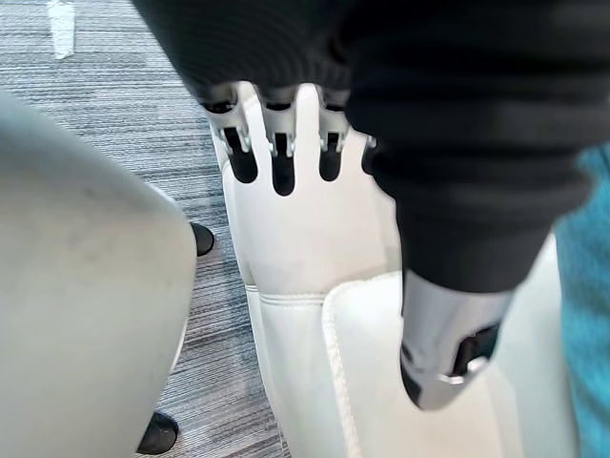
* **nearer of point (420,351) and point (73,227):** point (420,351)
* **nearer of point (294,19) and point (161,408):** point (294,19)
* **nearer of point (490,350) and point (231,382):** point (490,350)
* **camera range to point (239,403) (inches):** 22
* **Distance (point (231,382), point (73,227)) (inches):** 20
* **est. distance point (239,403) to point (490,350) (inches):** 24
